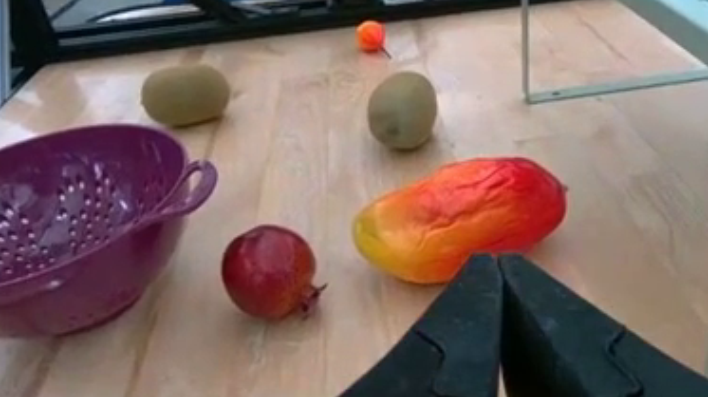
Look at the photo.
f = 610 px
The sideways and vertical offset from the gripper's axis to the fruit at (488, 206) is 18 mm to the right and 79 mm down.
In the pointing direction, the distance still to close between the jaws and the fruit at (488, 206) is 208 mm.
